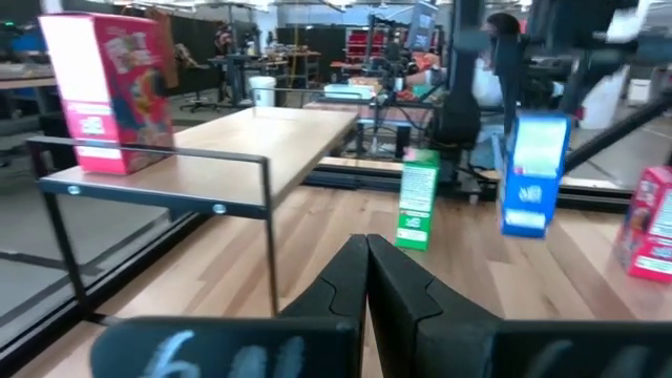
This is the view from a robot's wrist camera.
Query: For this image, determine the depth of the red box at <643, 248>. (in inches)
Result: 15.7 inches
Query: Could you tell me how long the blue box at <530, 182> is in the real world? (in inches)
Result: 4.8 inches
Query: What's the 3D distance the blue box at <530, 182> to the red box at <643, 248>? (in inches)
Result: 8.0 inches
